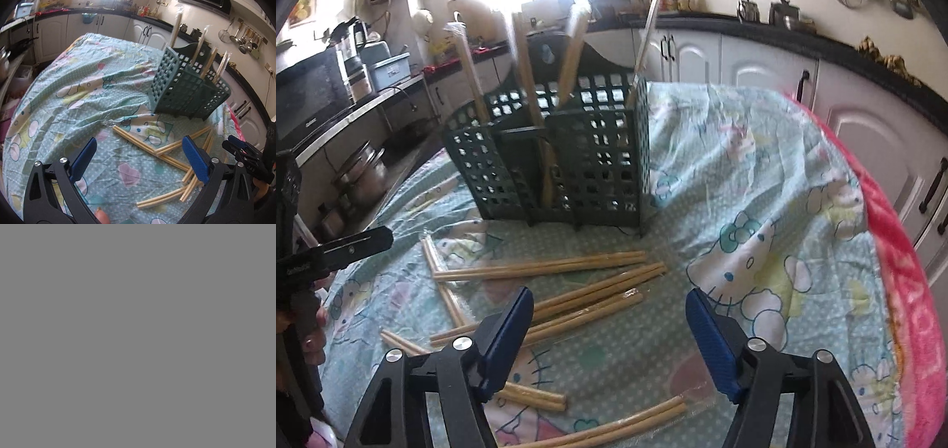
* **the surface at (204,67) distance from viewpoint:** 19.5 cm
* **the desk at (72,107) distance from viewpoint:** 16.2 cm
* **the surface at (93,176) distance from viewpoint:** 11.0 cm
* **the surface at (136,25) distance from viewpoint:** 103.0 cm
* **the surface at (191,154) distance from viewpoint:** 8.5 cm
